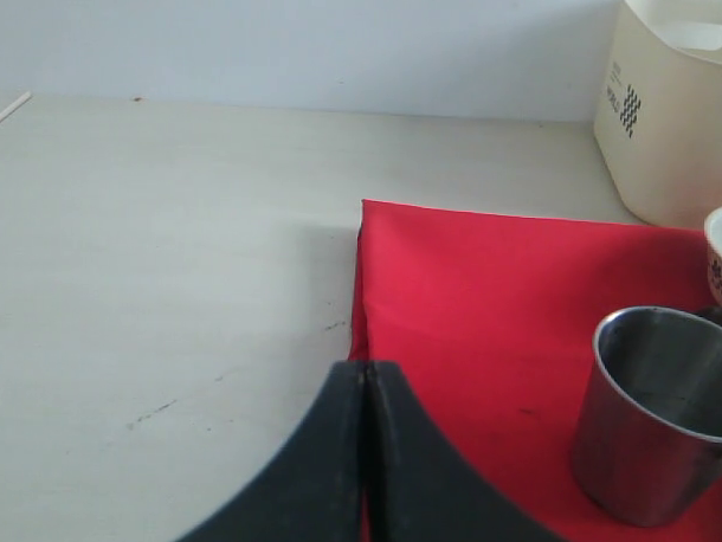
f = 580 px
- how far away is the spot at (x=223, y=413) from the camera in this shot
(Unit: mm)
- 324 millimetres
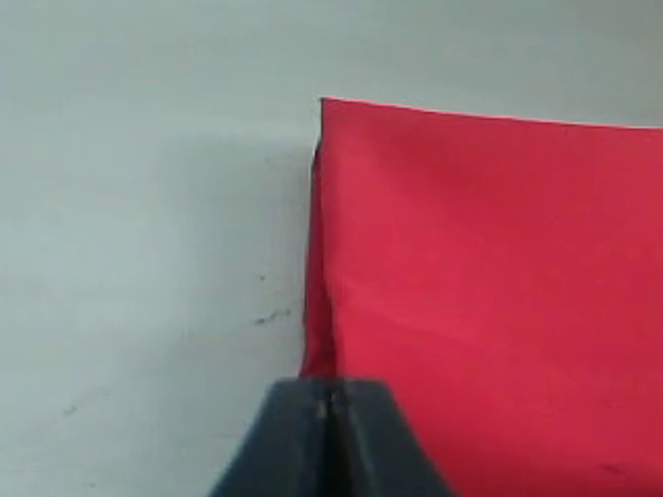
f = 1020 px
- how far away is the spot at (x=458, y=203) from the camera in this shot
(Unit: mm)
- 417 millimetres
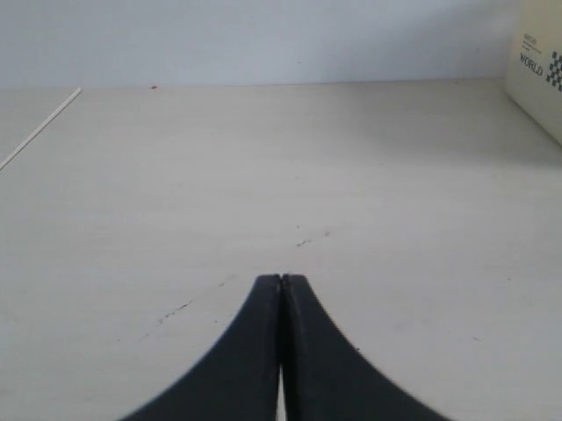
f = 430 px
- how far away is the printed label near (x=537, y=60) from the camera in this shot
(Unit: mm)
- 507 millimetres
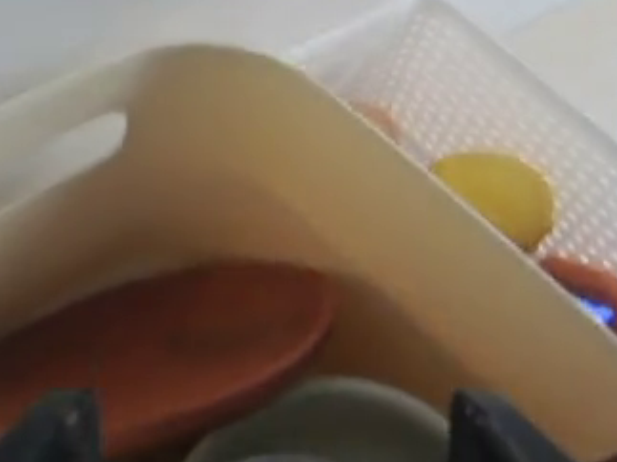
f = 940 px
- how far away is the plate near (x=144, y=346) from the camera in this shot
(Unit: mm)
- 358 millimetres
